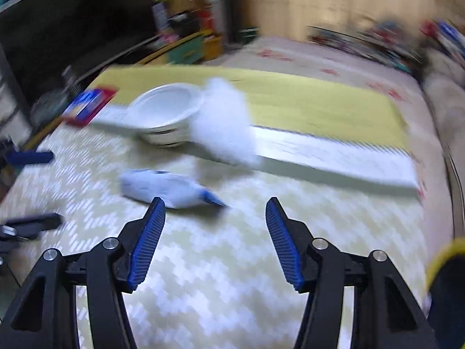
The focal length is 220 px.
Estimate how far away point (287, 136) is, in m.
0.259
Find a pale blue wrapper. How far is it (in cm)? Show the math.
Pixel: (164, 189)
Endpoints: (169, 208), (175, 173)
Size in the image = sqrt((175 - 169)**2 + (208 - 173)**2) = 36 px
True size ~ 3.6 cm
Depth = focal length * true size / size in the image = 220 * 3.6 / 36 = 22.0 cm
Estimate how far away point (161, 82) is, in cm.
37.5
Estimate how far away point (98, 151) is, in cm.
28.6
